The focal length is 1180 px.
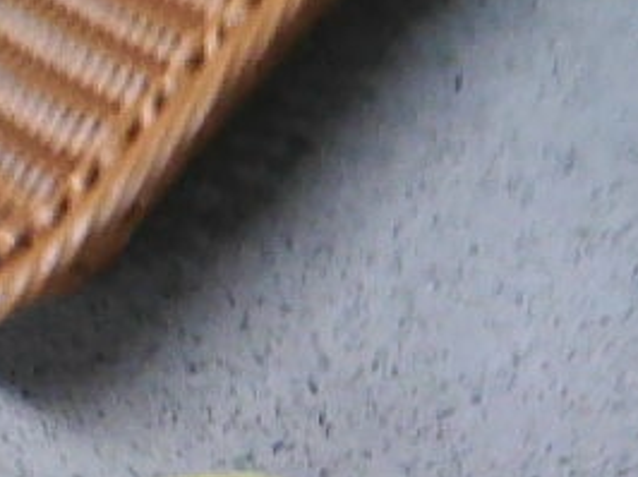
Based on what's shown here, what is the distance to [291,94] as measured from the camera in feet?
1.141

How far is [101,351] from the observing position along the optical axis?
31.6 cm

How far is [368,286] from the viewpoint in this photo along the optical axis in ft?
1.027

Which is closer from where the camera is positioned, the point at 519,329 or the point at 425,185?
the point at 519,329

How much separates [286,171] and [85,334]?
0.237 feet

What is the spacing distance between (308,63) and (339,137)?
1.14 inches

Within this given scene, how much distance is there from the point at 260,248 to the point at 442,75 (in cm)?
7.4

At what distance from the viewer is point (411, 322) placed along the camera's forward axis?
30.6cm

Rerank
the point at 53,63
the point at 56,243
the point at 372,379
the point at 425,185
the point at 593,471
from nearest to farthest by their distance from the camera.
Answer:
the point at 56,243
the point at 593,471
the point at 372,379
the point at 425,185
the point at 53,63

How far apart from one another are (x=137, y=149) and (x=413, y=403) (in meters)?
0.094

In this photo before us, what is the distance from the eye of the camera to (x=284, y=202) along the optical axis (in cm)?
33.0

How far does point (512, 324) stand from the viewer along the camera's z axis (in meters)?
0.301

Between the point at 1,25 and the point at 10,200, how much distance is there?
6.6 centimetres

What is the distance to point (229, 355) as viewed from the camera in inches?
12.18

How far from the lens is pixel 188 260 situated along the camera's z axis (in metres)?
0.325

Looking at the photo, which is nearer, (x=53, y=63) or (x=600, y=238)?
(x=600, y=238)

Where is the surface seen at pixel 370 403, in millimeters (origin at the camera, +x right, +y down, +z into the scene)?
(13, 42, 296)

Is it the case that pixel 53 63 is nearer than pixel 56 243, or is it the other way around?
pixel 56 243

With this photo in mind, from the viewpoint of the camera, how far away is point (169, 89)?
10.67 inches

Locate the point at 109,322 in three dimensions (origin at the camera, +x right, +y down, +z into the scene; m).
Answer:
(-0.057, 0.023, 0.319)

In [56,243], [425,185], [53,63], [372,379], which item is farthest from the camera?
[53,63]

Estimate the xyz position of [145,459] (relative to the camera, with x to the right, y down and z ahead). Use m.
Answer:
(-0.044, 0.056, 0.298)

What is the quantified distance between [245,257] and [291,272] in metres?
0.014
